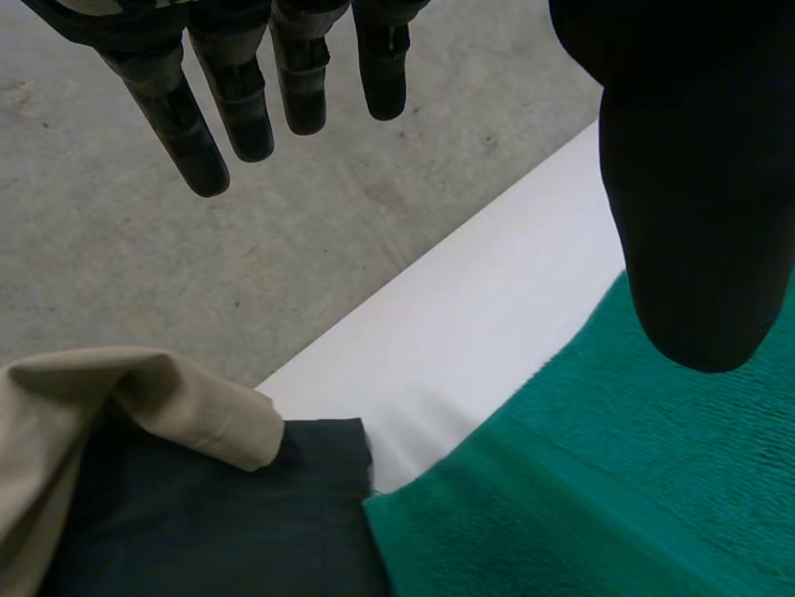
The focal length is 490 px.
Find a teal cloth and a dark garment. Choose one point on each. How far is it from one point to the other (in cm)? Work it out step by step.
Teal cloth: pixel (634, 473), depth ≈ 21.8 cm
Dark garment: pixel (167, 521), depth ≈ 22.8 cm
Gap in the image plane ≈ 21.7 cm
Depth gap = 22.8 - 21.8 = 1.0 cm
Straight-line distance = sqrt(gap in the image plane^2 + depth gap^2) = sqrt(21.7^2 + 1.0^2) = 21.7 cm
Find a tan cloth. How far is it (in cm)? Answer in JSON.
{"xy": [54, 394], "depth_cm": 20.8}
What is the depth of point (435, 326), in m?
0.47
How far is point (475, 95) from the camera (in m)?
0.69
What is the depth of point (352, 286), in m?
0.67
